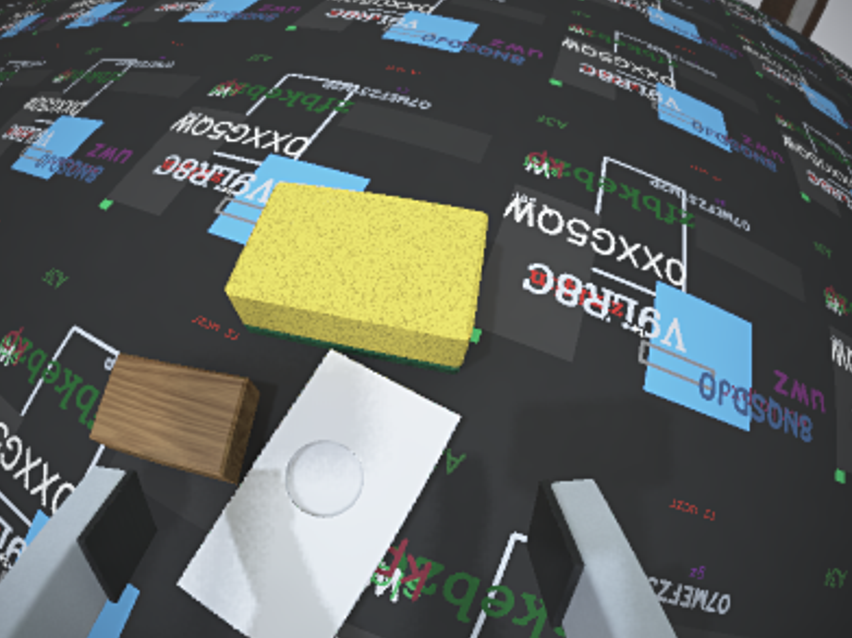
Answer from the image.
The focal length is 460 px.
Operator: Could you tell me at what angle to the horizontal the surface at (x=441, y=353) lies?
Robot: 89°.
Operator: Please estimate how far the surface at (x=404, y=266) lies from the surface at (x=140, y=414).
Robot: 10.7 cm.
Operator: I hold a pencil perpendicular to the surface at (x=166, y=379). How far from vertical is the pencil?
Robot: 0°.
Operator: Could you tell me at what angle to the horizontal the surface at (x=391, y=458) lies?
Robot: 0°.
